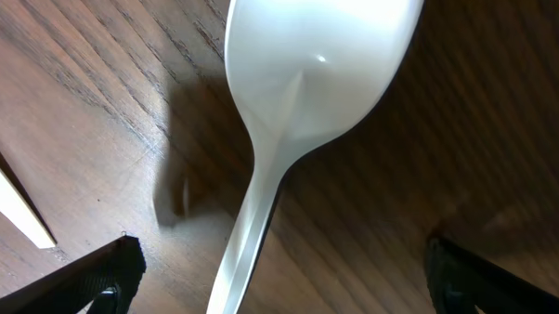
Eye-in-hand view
Where does the white spoon located at (319, 32) sit, left or right, with respect to the gripper? Use a full sentence. Answer: To reach the white spoon located at (319, 32), the hand has to go right.
on the wrist cam picture how far up or down is the white spoon located at (319, 32) from where the fingers aim
Roughly is fine. Use a full sentence. Answer: The gripper's vertical error to the white spoon located at (319, 32), expressed in its own frame, is 7 centimeters up.
